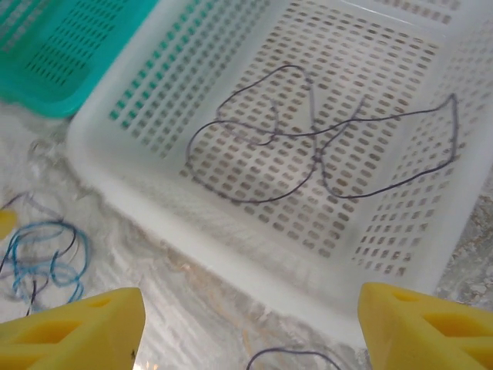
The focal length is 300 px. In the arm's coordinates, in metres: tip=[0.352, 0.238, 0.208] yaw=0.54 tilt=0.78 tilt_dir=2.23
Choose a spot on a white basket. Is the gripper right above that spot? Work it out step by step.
White basket: at (302, 252)
Where the gripper would land: (268, 294)
Gap right in the image ≈ 0.026 m
Gap up in the image ≈ 0.033 m
Image right, in the arm's axes = (cos(yaw), sin(yaw)) = (cos(0.54), sin(0.54)) = (0.858, 0.514)
Image up, in the arm's axes = (-sin(yaw), cos(yaw)) = (-0.514, 0.858)
Move = gap right · image right + gap up · image up = 0.026 · (0.858, 0.514) + 0.033 · (-0.514, 0.858) = (0.005, 0.042) m
New position = tip + move = (0.352, 0.238) + (0.005, 0.042) = (0.357, 0.280) m
Distance to move = √(0.005² + 0.042²) = 0.042 m
Lined up (within 0.02 m)? 0.042 ≥ 0.02, so no
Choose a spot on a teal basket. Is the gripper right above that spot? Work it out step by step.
Teal basket: at (60, 44)
Where the gripper would land: (268, 294)
Gap right in the image ≈ -0.260 m
Gap up in the image ≈ 0.303 m
Image right, in the arm's axes = (cos(yaw), sin(yaw)) = (cos(0.54), sin(0.54)) = (0.858, 0.514)
Image up, in the arm's axes = (-sin(yaw), cos(yaw)) = (-0.514, 0.858)
Move = gap right · image right + gap up · image up = -0.260 · (0.858, 0.514) + 0.303 · (-0.514, 0.858) = (-0.379, 0.126) m
New position = tip + move = (0.352, 0.238) + (-0.379, 0.126) = (-0.027, 0.364) m
Distance to move = √((-0.379)² + 0.126²) = 0.399 m
Lined up (within 0.02 m)? 0.399 ≥ 0.02, so no
